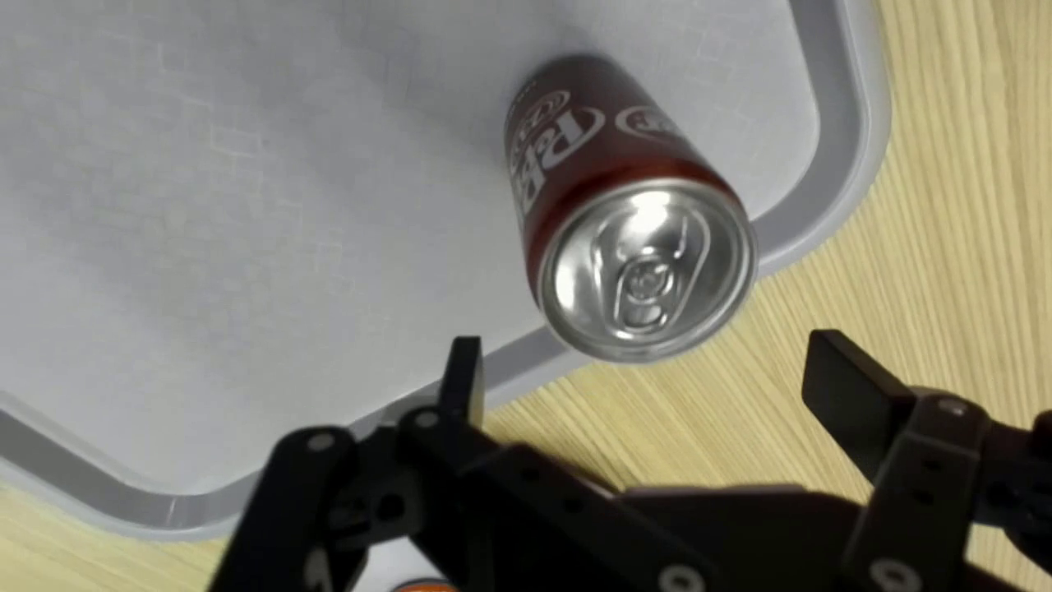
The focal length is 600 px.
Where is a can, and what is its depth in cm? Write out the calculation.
Location: (641, 252)
Edge pixels: (530, 286), (691, 144)
Apparent size = √((691 − 530)² + (286 − 144)²) = 215 px
Physical size ≈ 5.2 cm
Distance from the camera = focal length × physical size / apparent size = 600 × 5.2 / 215 = 14.5 cm
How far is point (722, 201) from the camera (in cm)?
13.7
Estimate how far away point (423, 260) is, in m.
0.26
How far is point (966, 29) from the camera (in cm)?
22.7
